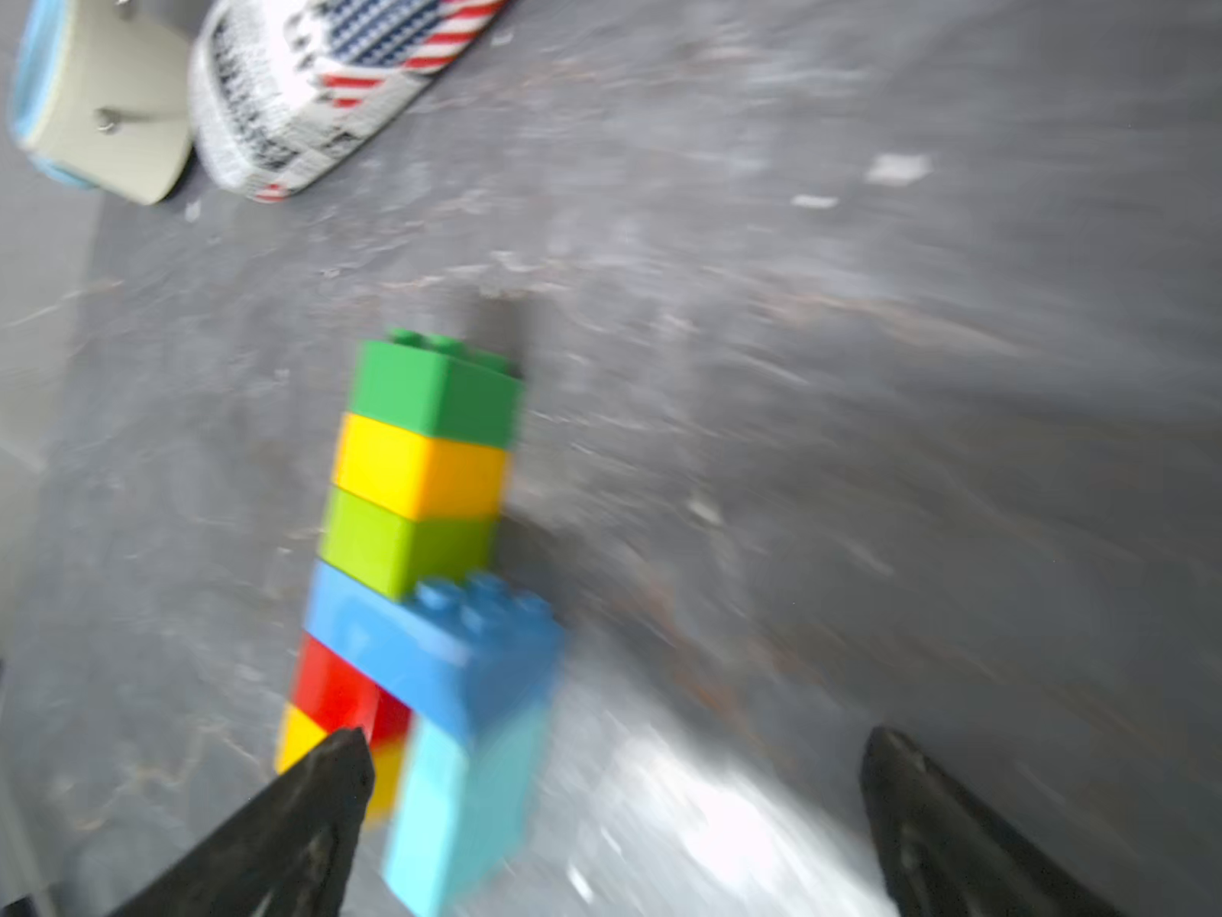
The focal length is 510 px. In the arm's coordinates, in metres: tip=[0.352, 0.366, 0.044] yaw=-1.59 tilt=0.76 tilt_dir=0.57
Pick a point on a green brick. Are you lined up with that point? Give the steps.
Green brick: at (433, 387)
Going straight down, the gripper lands at: (683, 708)
Gap right in the picture ≈ -0.052 m
Gap up in the picture ≈ 0.070 m
Picture right, in the arm's axes = (cos(yaw), sin(yaw)) = (cos(-1.59), sin(-1.59)) = (-0.019, -1.000)
Picture up, in the arm's axes = (-sin(yaw), cos(yaw)) = (1.000, -0.019)
Move = gap right * picture right + gap up * picture up = -0.052 * (-0.019, -1.000) + 0.070 * (1.000, -0.019) = (0.071, 0.051) m
New position = tip + move = (0.352, 0.366) + (0.071, 0.051) = (0.423, 0.417) m
Length of the move = sqrt(0.071^2 + 0.051^2) = 0.087 m
Lined up (within 0.02 m)? 0.087 >= 0.02, so no
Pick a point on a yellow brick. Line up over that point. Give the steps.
Yellow brick: at (433, 479)
Going straight down, the gripper lands at: (683, 708)
Gap right in the picture ≈ -0.056 m
Gap up in the picture ≈ 0.050 m
Picture right, in the arm's axes = (cos(yaw), sin(yaw)) = (cos(-1.59), sin(-1.59)) = (-0.019, -1.000)
Picture up, in the arm's axes = (-sin(yaw), cos(yaw)) = (1.000, -0.019)
Move = gap right * picture right + gap up * picture up = -0.056 * (-0.019, -1.000) + 0.050 * (1.000, -0.019) = (0.051, 0.055) m
New position = tip + move = (0.352, 0.366) + (0.051, 0.055) = (0.403, 0.421) m
Length of the move = sqrt(0.051^2 + 0.055^2) = 0.075 m
Lined up already (within 0.02 m)? 0.075 >= 0.02, so no
